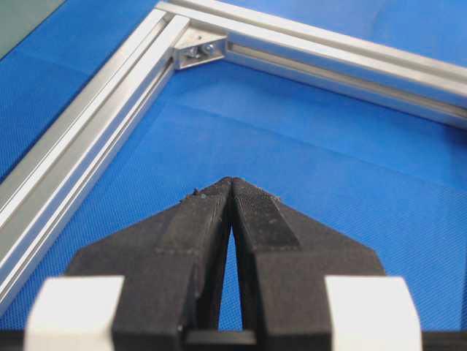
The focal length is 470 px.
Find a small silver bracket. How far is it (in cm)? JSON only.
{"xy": [200, 47], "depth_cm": 34.4}
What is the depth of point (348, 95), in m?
0.33
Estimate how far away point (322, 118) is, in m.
0.32
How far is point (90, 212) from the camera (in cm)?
26.5
